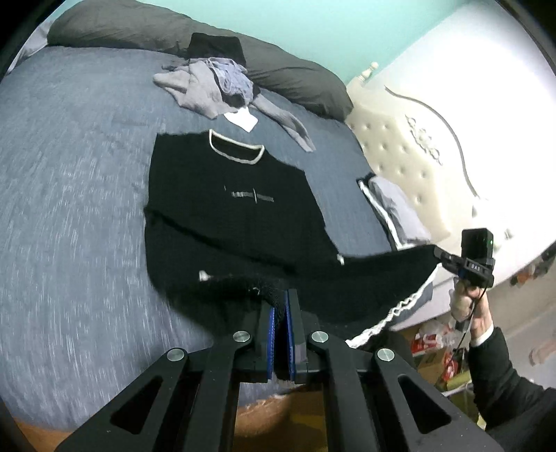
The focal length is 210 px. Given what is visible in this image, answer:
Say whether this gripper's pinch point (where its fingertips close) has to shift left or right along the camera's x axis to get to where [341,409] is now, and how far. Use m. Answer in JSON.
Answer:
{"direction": "right", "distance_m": 0.018}

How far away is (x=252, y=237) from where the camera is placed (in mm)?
409

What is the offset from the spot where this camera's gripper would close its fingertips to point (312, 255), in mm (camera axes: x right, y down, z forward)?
(77, 8, 360)

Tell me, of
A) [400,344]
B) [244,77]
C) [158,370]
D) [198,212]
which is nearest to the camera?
[158,370]

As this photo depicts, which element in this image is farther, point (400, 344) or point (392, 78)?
point (392, 78)

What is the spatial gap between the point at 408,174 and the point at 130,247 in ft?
4.14

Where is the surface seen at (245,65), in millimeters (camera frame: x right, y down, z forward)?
(-155, -799, 759)

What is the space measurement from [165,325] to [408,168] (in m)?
1.27

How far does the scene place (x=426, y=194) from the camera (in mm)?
935

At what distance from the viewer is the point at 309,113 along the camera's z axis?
108.6 cm

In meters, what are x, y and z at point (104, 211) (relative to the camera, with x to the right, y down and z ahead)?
(-0.276, -0.040, 0.255)

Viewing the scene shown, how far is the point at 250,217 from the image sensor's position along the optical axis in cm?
42.8

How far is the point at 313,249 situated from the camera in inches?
19.88

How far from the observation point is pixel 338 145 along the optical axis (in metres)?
1.08

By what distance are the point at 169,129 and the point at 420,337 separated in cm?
218.5

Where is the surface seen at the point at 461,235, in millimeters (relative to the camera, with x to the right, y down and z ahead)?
(924, -7, 793)

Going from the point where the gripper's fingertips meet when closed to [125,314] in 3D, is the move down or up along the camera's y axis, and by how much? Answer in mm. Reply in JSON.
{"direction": "down", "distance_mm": 67}

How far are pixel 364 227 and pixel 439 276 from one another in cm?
59.7

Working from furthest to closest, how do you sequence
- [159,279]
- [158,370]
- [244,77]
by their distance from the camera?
[244,77] → [159,279] → [158,370]

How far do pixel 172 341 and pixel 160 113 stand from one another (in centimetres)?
51.7

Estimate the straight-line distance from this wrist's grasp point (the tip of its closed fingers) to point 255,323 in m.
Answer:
0.04

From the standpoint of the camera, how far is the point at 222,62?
0.56 m

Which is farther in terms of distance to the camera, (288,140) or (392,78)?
(392,78)

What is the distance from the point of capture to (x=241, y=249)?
380 millimetres

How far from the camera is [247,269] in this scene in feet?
1.22

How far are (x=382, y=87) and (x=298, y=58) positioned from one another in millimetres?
603
